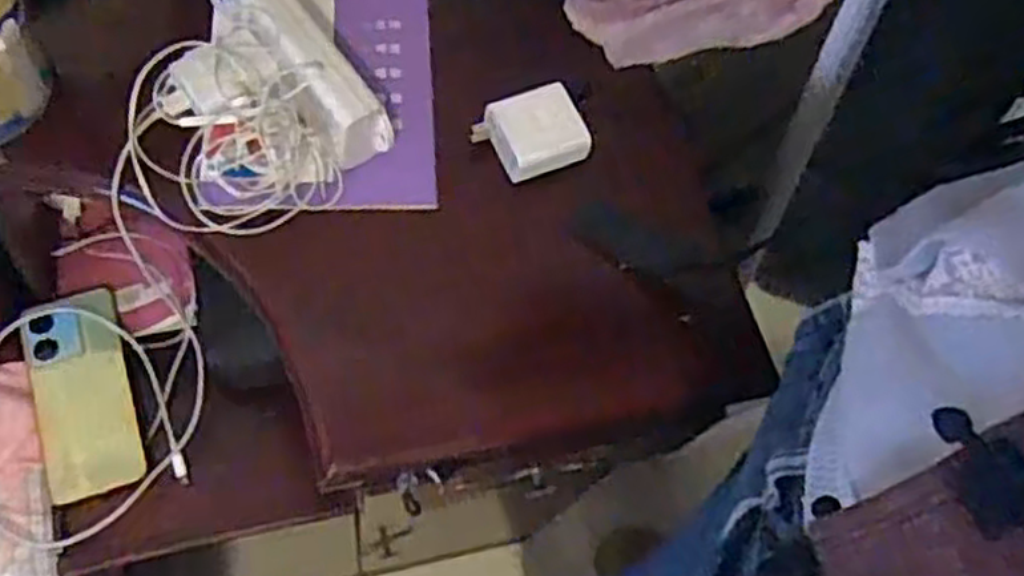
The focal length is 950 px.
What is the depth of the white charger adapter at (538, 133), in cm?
63.0
